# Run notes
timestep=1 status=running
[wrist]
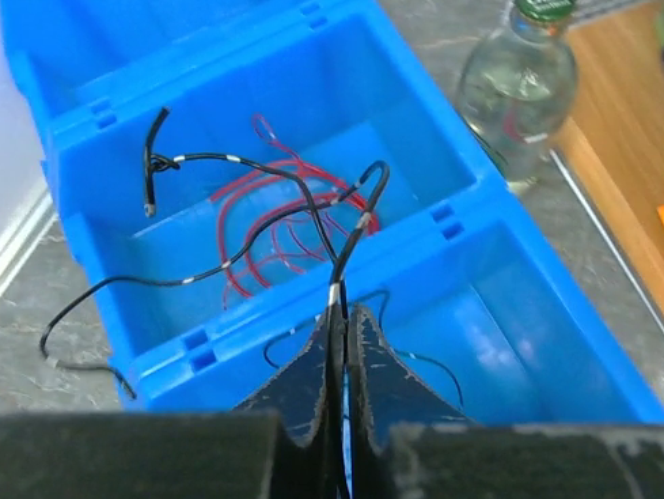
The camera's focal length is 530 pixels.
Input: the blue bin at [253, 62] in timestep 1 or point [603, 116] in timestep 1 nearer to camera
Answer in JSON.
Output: {"estimate": "blue bin at [253, 62] in timestep 1"}
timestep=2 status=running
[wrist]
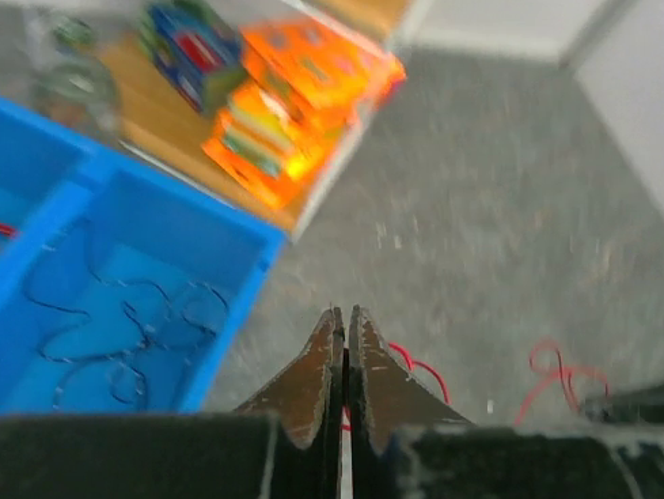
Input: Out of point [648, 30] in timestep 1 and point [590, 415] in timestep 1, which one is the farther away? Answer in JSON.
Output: {"estimate": "point [648, 30] in timestep 1"}
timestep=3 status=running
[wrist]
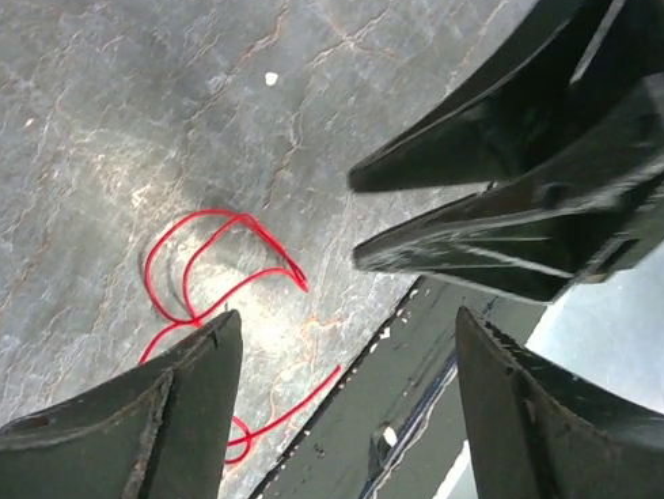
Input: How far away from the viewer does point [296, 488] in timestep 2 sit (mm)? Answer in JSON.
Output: {"estimate_mm": 48}
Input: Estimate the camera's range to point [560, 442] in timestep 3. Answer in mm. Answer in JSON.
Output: {"estimate_mm": 73}
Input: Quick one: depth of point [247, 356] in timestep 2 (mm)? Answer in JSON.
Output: {"estimate_mm": 484}
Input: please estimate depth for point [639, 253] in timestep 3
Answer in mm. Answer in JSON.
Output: {"estimate_mm": 179}
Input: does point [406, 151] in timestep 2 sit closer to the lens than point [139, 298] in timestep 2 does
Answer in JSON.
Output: {"estimate": false}
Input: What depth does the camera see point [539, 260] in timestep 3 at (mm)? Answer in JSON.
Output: {"estimate_mm": 186}
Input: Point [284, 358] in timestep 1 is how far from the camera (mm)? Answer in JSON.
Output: {"estimate_mm": 283}
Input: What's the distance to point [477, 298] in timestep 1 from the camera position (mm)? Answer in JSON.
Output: {"estimate_mm": 350}
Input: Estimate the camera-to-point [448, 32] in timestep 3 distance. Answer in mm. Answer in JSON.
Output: {"estimate_mm": 342}
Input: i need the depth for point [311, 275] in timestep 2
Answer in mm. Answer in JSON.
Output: {"estimate_mm": 550}
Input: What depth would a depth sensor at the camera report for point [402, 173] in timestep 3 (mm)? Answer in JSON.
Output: {"estimate_mm": 212}
